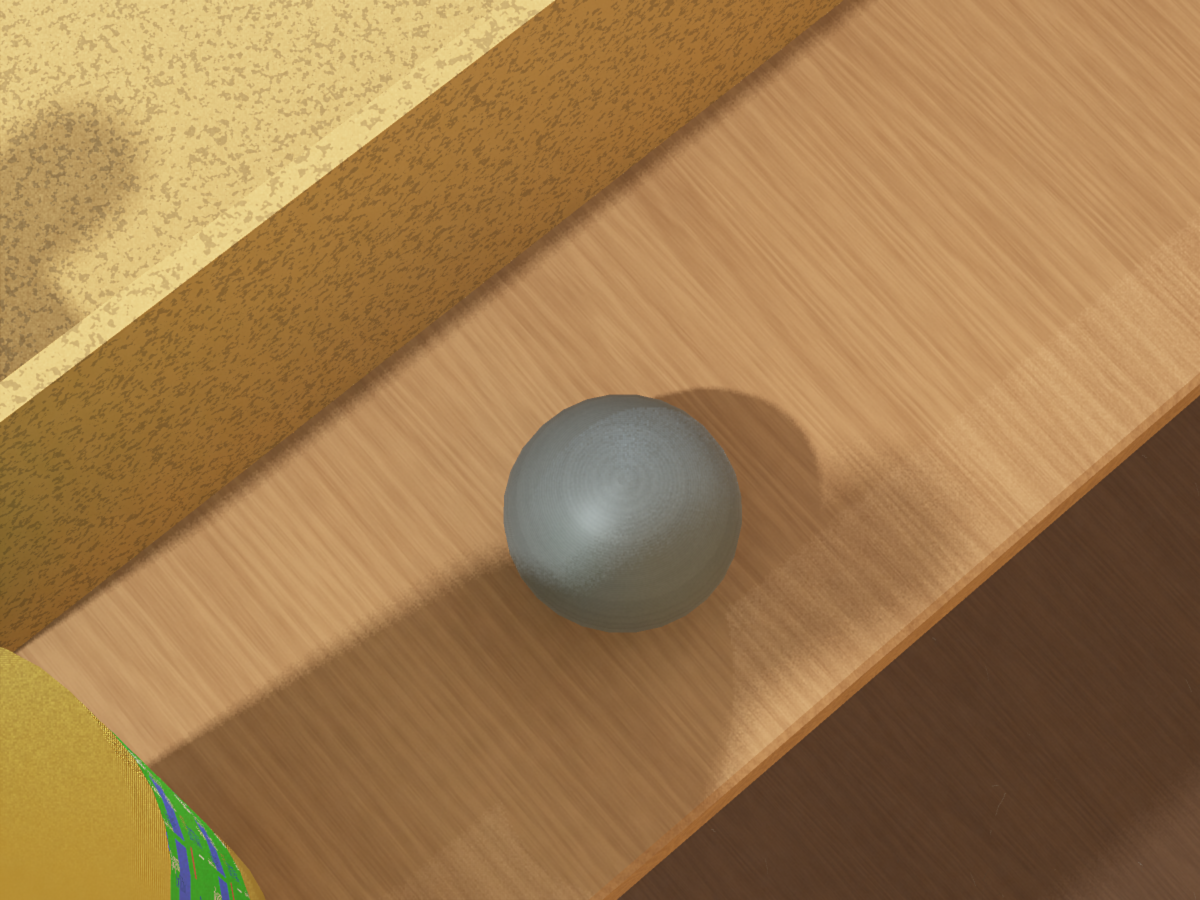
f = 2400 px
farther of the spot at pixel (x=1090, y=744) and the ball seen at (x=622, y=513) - The spot at pixel (x=1090, y=744).
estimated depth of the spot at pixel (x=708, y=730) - 0.583 m.
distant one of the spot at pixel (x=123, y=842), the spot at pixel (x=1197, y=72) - The spot at pixel (x=1197, y=72).
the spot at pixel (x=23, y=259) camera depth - 0.617 m.
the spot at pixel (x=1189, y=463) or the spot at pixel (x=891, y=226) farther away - The spot at pixel (x=1189, y=463).
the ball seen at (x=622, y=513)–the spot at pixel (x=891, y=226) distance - 0.130 m.
